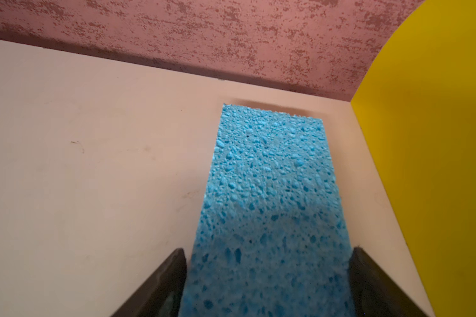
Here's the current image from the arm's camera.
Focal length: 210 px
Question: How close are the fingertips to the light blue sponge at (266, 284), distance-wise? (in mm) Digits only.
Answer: 8

